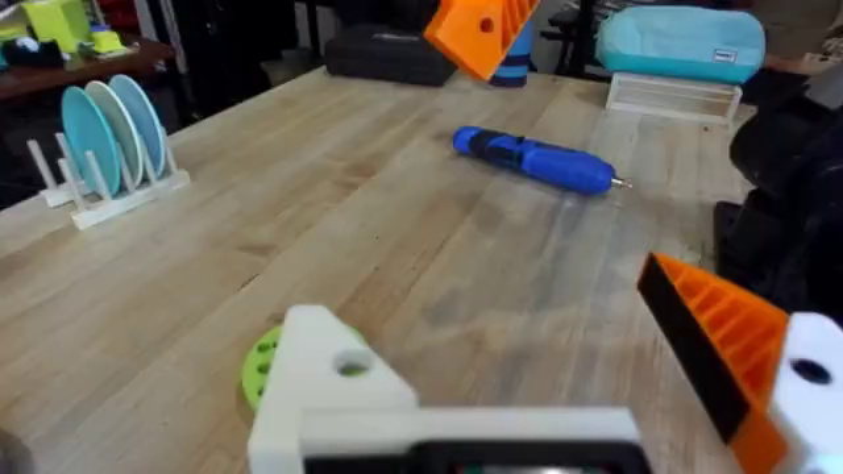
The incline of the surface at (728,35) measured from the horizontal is 66 degrees.
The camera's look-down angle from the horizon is 36 degrees.
